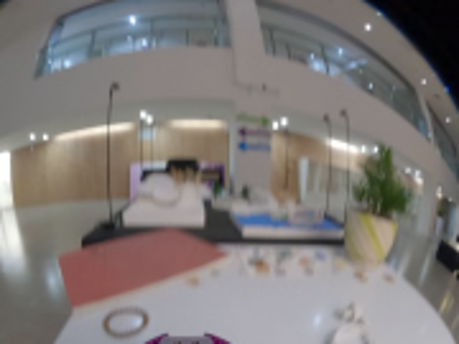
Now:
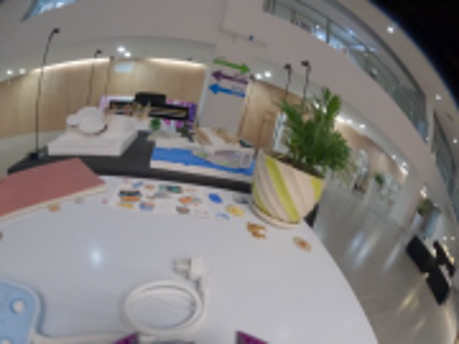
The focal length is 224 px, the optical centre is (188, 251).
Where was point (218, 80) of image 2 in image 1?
[244, 137]
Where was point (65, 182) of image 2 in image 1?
[184, 254]
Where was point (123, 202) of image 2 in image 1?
[258, 270]
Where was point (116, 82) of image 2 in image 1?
[142, 149]
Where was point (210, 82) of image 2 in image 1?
[237, 141]
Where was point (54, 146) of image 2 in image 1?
[130, 217]
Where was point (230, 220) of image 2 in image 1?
[341, 272]
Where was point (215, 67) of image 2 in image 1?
[239, 124]
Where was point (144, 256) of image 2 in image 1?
[312, 313]
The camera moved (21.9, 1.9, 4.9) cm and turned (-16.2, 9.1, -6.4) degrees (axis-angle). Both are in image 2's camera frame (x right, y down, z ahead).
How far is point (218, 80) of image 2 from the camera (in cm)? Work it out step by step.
Match in image 1: (244, 137)
Lens distortion: too large to triangulate
Depth ≈ 263.8 cm
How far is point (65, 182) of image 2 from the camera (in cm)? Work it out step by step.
Match in image 1: (184, 254)
Lens distortion: too large to triangulate
Depth ≈ 47.6 cm
